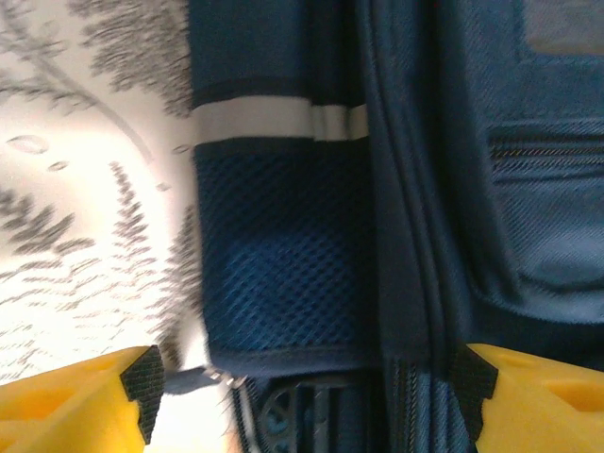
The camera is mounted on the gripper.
distance camera to the spot at pixel <0, 217>	109mm
viewer distance to the spot at pixel <100, 407>	68mm
camera range to the spot at pixel <309, 251>	110mm
